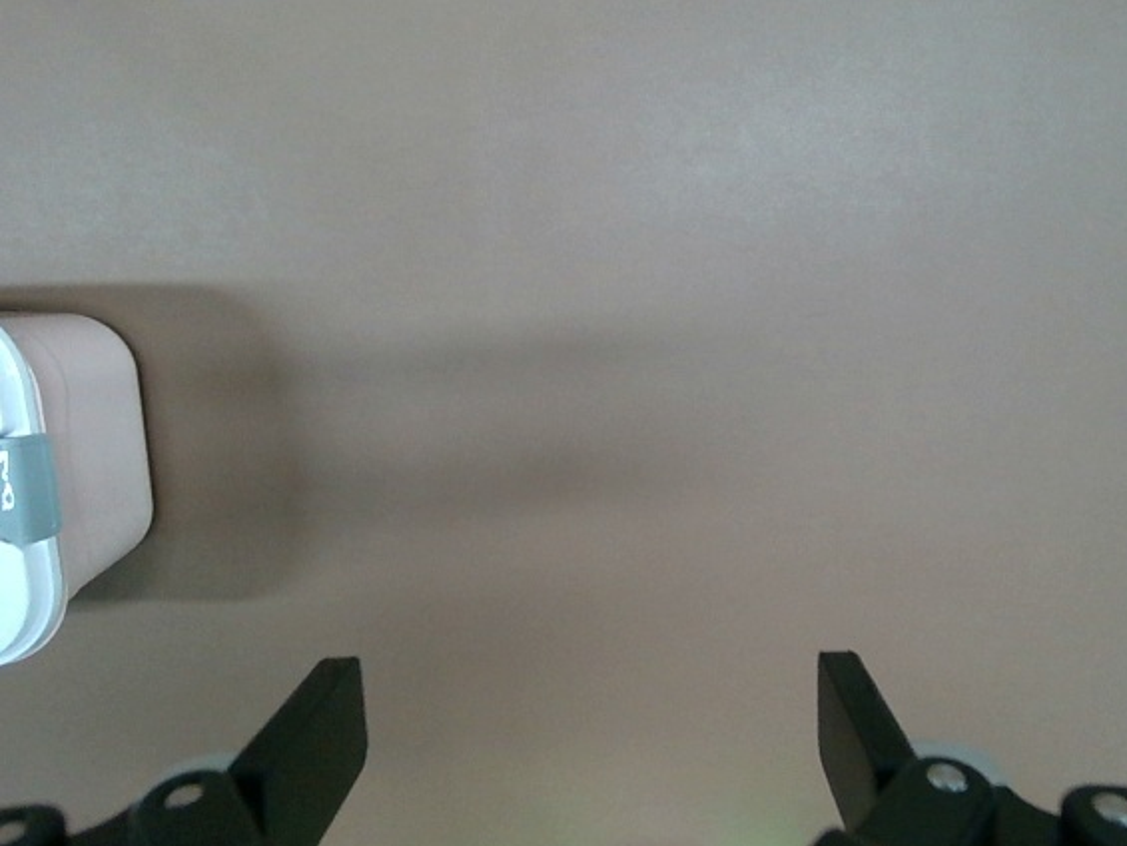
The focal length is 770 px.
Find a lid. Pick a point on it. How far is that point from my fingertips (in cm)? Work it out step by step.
Where the fingertips would meet: at (592, 665), depth: about 16.4 cm
Lid: at (32, 591), depth: about 48.0 cm
Ahead = object depth - fingertip depth = 48.0 - 16.4 = 31.6 cm
Right of the fingertips: about -37.2 cm
Down from the fingertips: about 7.0 cm
Straight-line distance = sqrt(ahead^2 + right^2 + down^2) = sqrt(31.6^2 + (-37.2)^2 + 7.0^2) = 49.3 cm
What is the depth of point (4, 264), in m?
0.593
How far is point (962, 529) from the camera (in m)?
0.610
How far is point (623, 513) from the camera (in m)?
0.616
